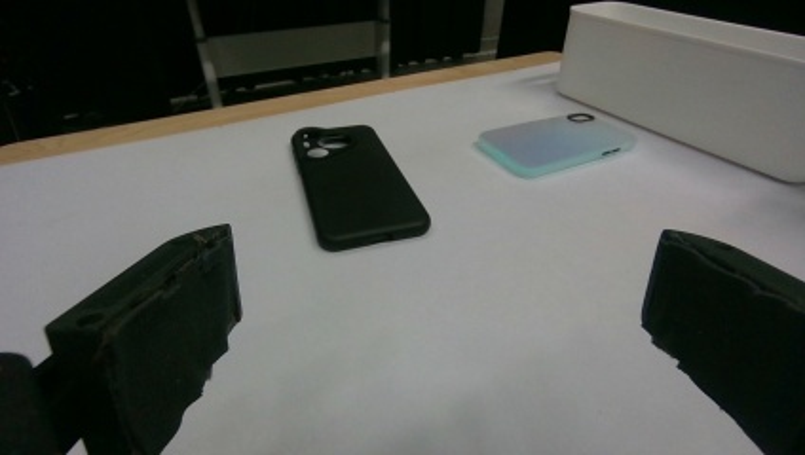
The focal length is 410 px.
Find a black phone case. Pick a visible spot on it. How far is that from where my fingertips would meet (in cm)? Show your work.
Where the fingertips would meet: at (437, 255), depth ≈ 11.4 cm
Black phone case: at (357, 186), depth ≈ 30.9 cm
Forward = object depth - fingertip depth = 30.9 - 11.4 = 19.5 cm
Right of the fingertips ≈ -4.3 cm
Down from the fingertips ≈ -3.8 cm
Distance = √(forward² + right² + down²) = √(19.5² + (-4.3)² + (-3.8)²) = 20.3 cm
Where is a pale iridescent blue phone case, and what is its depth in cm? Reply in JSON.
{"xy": [555, 145], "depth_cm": 37.7}
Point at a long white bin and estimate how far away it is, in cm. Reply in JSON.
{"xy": [690, 80], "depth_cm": 37.7}
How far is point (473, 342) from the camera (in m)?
0.214
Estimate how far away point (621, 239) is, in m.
0.286
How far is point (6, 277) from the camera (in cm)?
23.8
